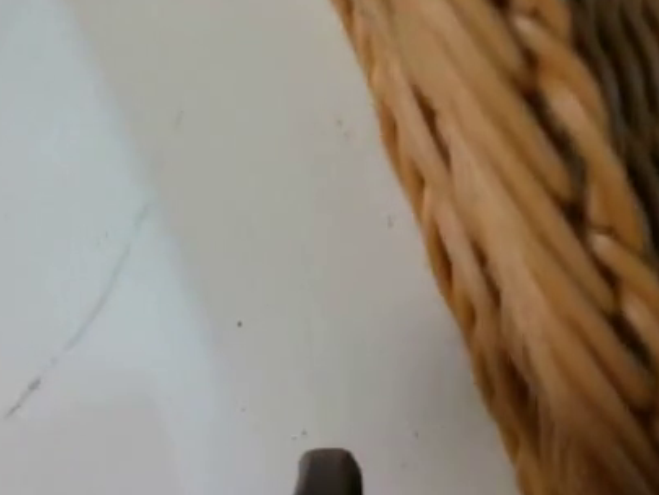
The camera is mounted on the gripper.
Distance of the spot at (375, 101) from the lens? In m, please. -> Maybe 0.171 m.
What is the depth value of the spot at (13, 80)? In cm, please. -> Maybe 14.8 cm.
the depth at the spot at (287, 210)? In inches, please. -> It's roughly 6.6 in from the lens.
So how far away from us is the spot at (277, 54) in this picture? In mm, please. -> Looks like 167 mm.
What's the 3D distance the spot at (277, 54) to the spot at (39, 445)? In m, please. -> ~0.073 m
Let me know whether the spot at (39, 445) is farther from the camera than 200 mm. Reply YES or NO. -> NO
